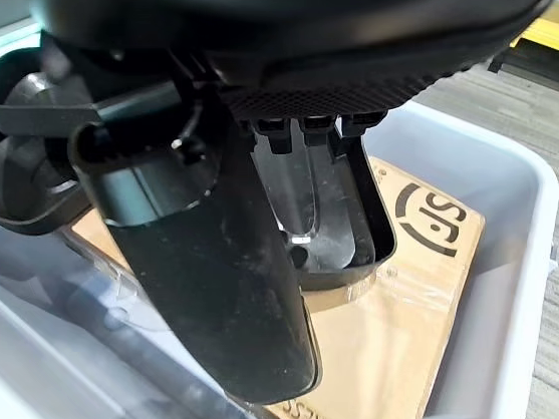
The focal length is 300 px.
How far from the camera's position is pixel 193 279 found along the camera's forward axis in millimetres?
73

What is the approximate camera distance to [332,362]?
0.705 feet

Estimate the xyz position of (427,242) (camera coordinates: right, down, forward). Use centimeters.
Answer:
(13.6, 3.0, 27.5)

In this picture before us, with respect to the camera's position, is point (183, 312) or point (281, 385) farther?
point (281, 385)

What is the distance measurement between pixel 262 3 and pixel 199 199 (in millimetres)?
36

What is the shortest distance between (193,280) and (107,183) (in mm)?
28

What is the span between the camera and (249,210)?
7.2cm

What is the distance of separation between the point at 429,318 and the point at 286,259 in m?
0.204

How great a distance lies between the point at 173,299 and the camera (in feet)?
0.249

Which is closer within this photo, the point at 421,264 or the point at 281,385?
the point at 281,385

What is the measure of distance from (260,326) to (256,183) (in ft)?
0.135

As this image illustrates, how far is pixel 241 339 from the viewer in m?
0.087

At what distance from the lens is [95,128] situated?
2.55 inches

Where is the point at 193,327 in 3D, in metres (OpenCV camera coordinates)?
(-0.023, 0.032, 0.081)

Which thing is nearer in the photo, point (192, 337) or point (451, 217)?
point (192, 337)

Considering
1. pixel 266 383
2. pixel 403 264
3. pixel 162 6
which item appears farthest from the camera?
pixel 403 264

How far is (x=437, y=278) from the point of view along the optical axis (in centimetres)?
25.6

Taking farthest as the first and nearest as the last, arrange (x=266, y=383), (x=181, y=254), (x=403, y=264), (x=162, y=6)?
(x=403, y=264)
(x=266, y=383)
(x=181, y=254)
(x=162, y=6)

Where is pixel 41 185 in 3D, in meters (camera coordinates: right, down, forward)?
(-0.271, -0.026, 0.354)

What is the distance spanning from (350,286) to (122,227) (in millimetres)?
201

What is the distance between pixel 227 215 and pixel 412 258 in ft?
0.793

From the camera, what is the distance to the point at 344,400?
7.85 inches

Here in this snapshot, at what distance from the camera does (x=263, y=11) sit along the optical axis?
0.148ft
